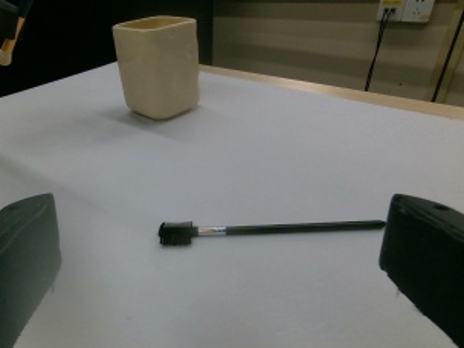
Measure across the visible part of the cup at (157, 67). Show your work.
True span ≈ 9.7 cm
Edges: (121, 74), (198, 61)
Span in the image = sqrt((198 - 121)^2 + (74 - 61)^2) = 78 px
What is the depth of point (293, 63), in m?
1.515
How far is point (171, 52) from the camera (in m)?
0.382
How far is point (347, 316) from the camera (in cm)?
18.1
